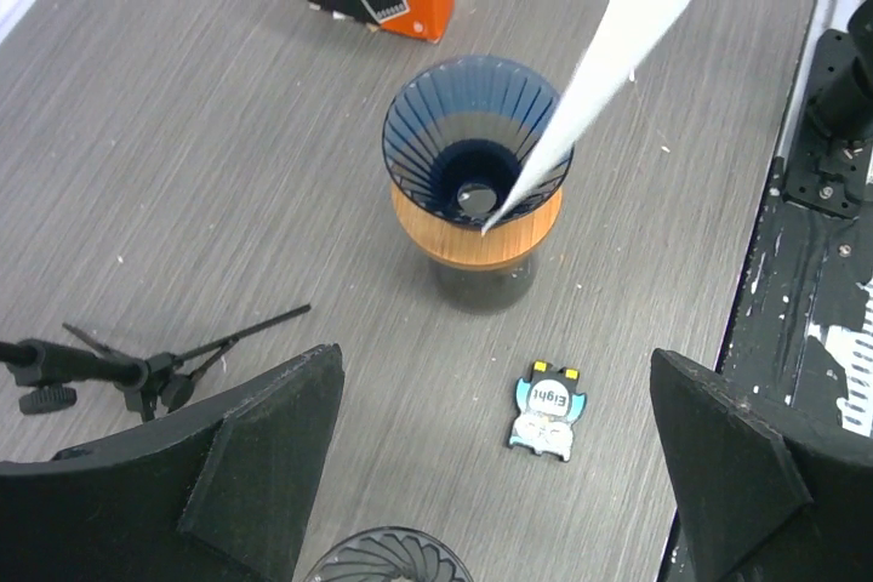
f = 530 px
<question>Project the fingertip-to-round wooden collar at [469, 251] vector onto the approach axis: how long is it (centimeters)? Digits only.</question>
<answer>12.4</answer>
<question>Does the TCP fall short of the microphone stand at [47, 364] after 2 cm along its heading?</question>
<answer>Yes</answer>
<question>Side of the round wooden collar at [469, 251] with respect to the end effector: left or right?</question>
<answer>left</answer>
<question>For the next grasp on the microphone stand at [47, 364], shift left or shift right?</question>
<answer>left</answer>
